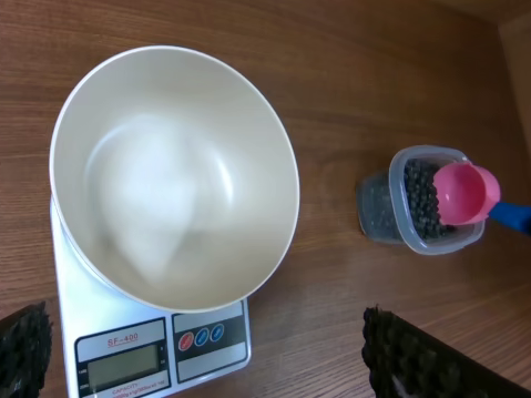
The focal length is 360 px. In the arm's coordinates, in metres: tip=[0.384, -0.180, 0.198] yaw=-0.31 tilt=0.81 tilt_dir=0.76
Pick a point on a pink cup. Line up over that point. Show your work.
Pink cup: pixel (466, 183)
Going straight down, the gripper lands at: (93, 298)
Gap right in the picture ≈ 0.376 m
Gap up in the picture ≈ 0.124 m
Picture right, in the arm's axes = (cos(yaw), sin(yaw)) = (cos(-0.31), sin(-0.31)) = (0.952, -0.305)
Picture up, in the arm's axes = (-sin(yaw), cos(yaw)) = (0.305, 0.952)
Move = gap right × picture right + gap up × picture up = 0.376 × (0.952, -0.305) + 0.124 × (0.305, 0.952) = (0.396, 0.003) m
New position = tip + move = (0.384, -0.180) + (0.396, 0.003) = (0.780, -0.177) m
Length of the move = √(0.396² + 0.003²) = 0.396 m
Lined up before moving (within 0.02 m)? 0.396 ≥ 0.02, so no
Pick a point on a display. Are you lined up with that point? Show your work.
Display: pixel (126, 366)
Going straight down, the gripper lands at: (93, 298)
Gap right in the picture ≈ 0.029 m
Gap up in the picture ≈ -0.048 m
Picture right, in the arm's axes = (cos(yaw), sin(yaw)) = (cos(-0.31), sin(-0.31)) = (0.952, -0.305)
Picture up, in the arm's axes = (-sin(yaw), cos(yaw)) = (0.305, 0.952)
Move = gap right × picture right + gap up × picture up = 0.029 × (0.952, -0.305) + (-0.048) × (0.305, 0.952) = (0.013, -0.055) m
New position = tip + move = (0.384, -0.180) + (0.013, -0.055) = (0.397, -0.235) m
Length of the move = √(0.013² + (-0.055)²) = 0.057 m
Lined up (within 0.02 m)? 0.057 ≥ 0.02, so no
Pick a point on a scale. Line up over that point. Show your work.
Scale: pixel (143, 351)
Going straight down, the gripper lands at: (93, 298)
Gap right in the picture ≈ 0.041 m
Gap up in the picture ≈ -0.039 m
Picture right, in the arm's axes = (cos(yaw), sin(yaw)) = (cos(-0.31), sin(-0.31)) = (0.952, -0.305)
Picture up, in the arm's axes = (-sin(yaw), cos(yaw)) = (0.305, 0.952)
Move = gap right × picture right + gap up × picture up = 0.041 × (0.952, -0.305) + (-0.039) × (0.305, 0.952) = (0.027, -0.050) m
New position = tip + move = (0.384, -0.180) + (0.027, -0.050) = (0.411, -0.230) m
Length of the move = √(0.027² + (-0.050)²) = 0.057 m
Lined up before moving (within 0.02 m)? 0.057 ≥ 0.02, so no
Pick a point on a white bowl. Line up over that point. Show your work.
White bowl: pixel (173, 170)
Going straight down, the gripper lands at: (93, 298)
Gap right in the picture ≈ 0.050 m
Gap up in the picture ≈ 0.099 m
Picture right, in the arm's axes = (cos(yaw), sin(yaw)) = (cos(-0.31), sin(-0.31)) = (0.952, -0.305)
Picture up, in the arm's axes = (-sin(yaw), cos(yaw)) = (0.305, 0.952)
Move = gap right × picture right + gap up × picture up = 0.050 × (0.952, -0.305) + 0.099 × (0.305, 0.952) = (0.078, 0.079) m
New position = tip + move = (0.384, -0.180) + (0.078, 0.079) = (0.462, -0.101) m
Length of the move = √(0.078² + 0.079²) = 0.111 m
Lined up before moving (within 0.02 m)? 0.111 ≥ 0.02, so no
